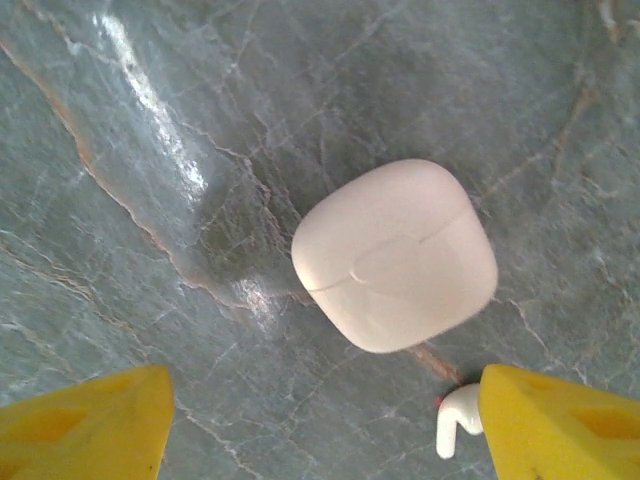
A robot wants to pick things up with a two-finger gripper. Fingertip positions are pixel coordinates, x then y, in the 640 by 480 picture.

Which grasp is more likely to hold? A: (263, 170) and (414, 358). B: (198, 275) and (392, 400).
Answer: A

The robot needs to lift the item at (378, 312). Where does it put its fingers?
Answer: [[285, 300], [512, 187]]

